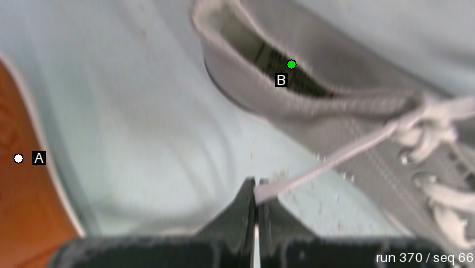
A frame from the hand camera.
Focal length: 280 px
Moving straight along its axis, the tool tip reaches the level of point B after 1.6 inches.
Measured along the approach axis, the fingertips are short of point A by 0.3 inches.
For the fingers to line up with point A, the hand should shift 4.9 inches to the left.
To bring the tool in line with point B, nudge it right.
